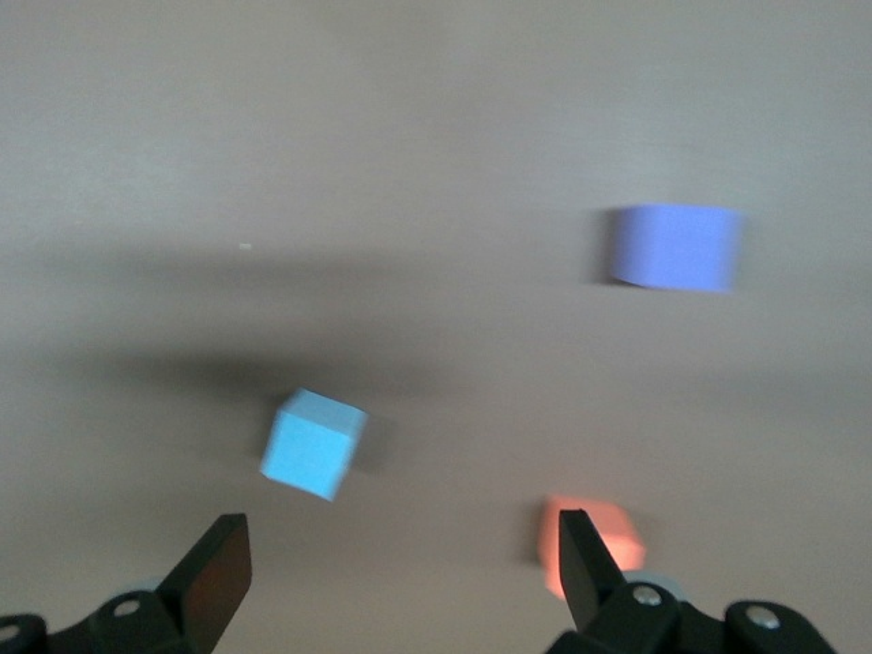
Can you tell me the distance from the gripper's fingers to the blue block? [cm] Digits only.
26.6
